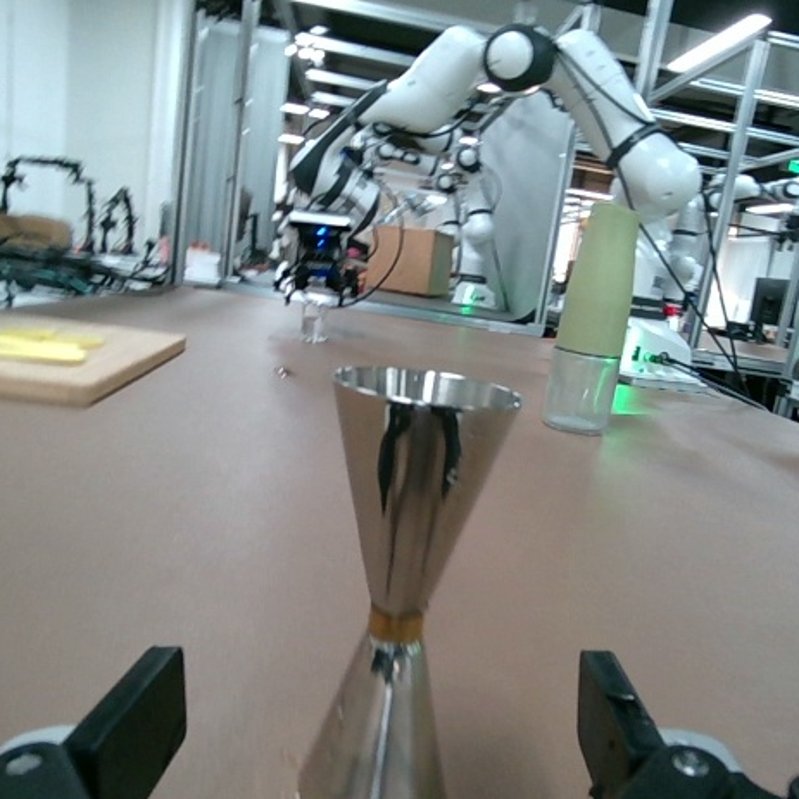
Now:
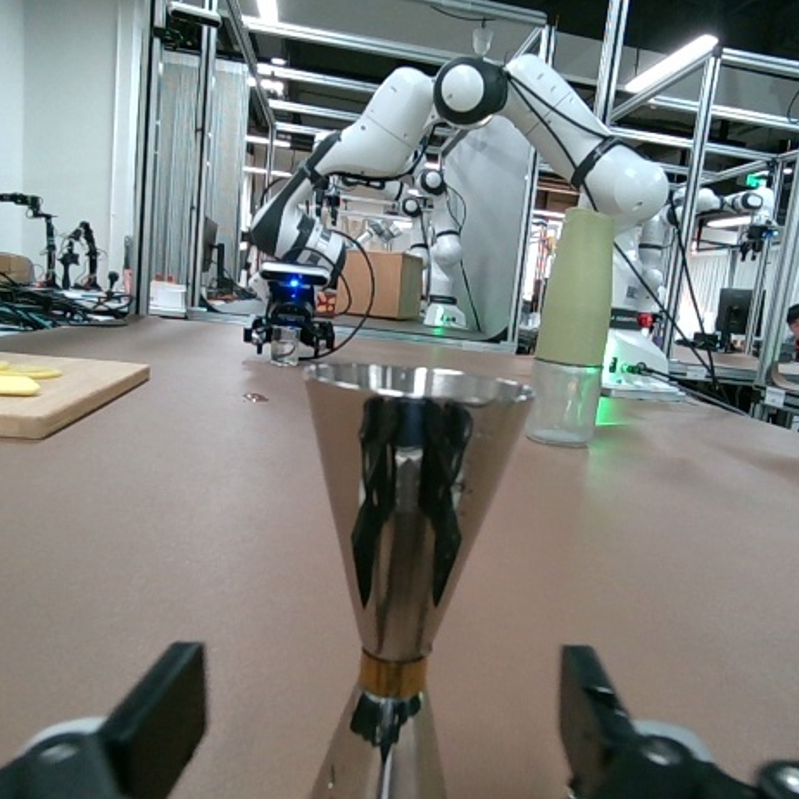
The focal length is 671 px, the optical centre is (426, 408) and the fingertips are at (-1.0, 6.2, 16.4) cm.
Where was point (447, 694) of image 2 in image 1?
[443, 649]
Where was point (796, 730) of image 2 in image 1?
[781, 713]
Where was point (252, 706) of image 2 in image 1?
[275, 652]
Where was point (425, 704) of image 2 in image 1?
[421, 650]
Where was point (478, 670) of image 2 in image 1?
[476, 633]
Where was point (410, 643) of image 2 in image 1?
[410, 600]
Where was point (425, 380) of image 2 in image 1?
[432, 385]
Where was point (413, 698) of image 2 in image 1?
[411, 644]
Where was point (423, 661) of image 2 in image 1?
[421, 617]
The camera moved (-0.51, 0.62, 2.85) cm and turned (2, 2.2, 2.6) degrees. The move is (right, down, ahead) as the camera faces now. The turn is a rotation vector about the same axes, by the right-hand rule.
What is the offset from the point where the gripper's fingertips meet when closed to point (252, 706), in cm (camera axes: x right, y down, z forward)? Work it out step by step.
In image 1: (275, 652)
Lens distortion: small, but there's too little parallax to triangulate reliably
Depth by eye ~ 20.8 cm
Right of the camera = (x - centre x) * depth / focal length = (252 - 426) * 20.8 / 671 = -5.4 cm
Down from the camera = (y - centre y) * depth / focal length = (706 - 408) * 20.8 / 671 = 9.2 cm
Offset = (right, down, depth) - fingertips = (-5.4, 9.2, 20.8) - (-1.0, 6.2, 16.4) = (-4.4, 3.0, 4.4) cm
Between the fingers? no
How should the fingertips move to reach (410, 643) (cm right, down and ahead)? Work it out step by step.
In image 1: (410, 600)
Lens distortion: small
Corrected for the turn = (410, 600) rotated by (-2, -2.2, -2.6) degrees = (393, 627)
Shift in x = 393 - 410 = -17 px
Pixels from centre = 393 - 426 = -33 px
Depth = (focal length * move right - pixels from centre * move ahead) / shift = (671 * (-0.51) - (-33) * 2.85) / (-17) = (-342.21 - (-94.05)) / (-17) = -248.16 / (-17) = 14.6 cm
Right of the camera = (x - centre x) * depth / focal length = (410 - 426) * 14.6 / 671 = -0.3 cm
Down from the camera = (y - centre y) * depth / focal length = (643 - 408) * 14.6 / 671 = 5.1 cm
Offset = (right, down, depth) - fingertips = (-0.3, 5.1, 14.6) - (-1.0, 6.2, 16.4) = (0.7, -1.1, -1.8) cm
Between the fingers? maybe
